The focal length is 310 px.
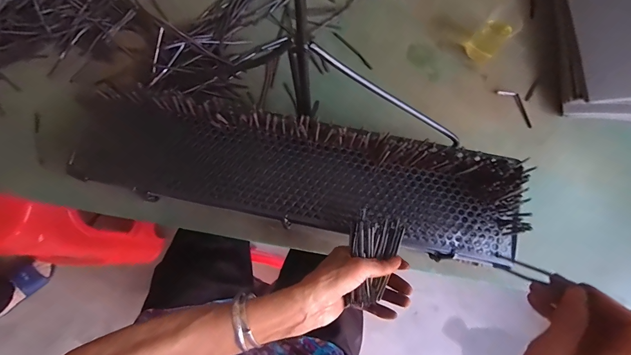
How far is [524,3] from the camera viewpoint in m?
0.568

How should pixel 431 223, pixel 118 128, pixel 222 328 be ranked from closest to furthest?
pixel 222 328
pixel 431 223
pixel 118 128

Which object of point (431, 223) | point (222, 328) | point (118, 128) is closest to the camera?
point (222, 328)

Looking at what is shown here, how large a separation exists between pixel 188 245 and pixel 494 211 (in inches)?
19.14

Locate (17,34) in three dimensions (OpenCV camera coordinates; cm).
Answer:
(-52.3, -25.0, 53.7)

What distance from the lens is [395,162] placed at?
1.383 ft

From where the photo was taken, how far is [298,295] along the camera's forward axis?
31.8 cm

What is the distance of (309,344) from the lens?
0.470 meters

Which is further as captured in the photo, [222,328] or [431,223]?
[431,223]

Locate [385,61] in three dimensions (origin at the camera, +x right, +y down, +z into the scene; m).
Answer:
(0.122, -0.203, 0.537)

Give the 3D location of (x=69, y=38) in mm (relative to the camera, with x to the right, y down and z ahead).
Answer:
(-430, -243, 535)

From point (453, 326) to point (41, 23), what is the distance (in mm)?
1286

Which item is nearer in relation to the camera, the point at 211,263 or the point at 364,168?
the point at 364,168

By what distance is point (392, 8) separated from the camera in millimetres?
555

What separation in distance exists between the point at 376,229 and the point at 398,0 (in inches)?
17.10

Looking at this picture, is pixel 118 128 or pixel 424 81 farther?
pixel 424 81

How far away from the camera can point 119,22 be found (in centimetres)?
54.0

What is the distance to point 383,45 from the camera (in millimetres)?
539

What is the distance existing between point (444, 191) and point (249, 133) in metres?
0.278

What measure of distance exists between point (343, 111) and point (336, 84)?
0.160 feet

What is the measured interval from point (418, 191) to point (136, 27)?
569 millimetres

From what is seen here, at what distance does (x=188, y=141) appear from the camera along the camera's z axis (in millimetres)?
444

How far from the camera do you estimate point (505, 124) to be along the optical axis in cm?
51.7
